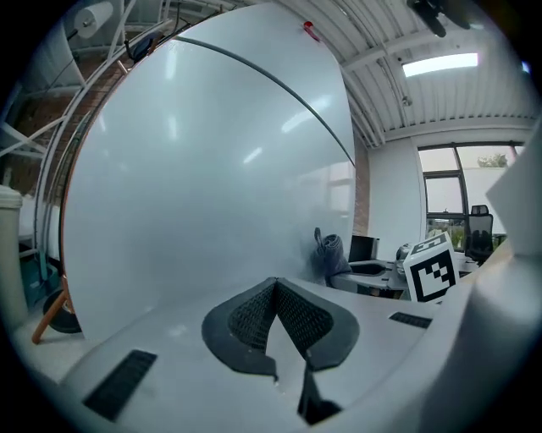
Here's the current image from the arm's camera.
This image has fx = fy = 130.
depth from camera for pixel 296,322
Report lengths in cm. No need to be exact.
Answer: around 7 cm
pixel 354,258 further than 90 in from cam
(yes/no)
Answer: no
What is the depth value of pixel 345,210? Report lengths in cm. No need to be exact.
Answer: around 30 cm
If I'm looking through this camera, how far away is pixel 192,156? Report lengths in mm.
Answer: around 97 mm
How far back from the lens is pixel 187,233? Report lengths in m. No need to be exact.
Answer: around 0.10 m
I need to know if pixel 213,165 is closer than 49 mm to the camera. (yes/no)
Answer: no
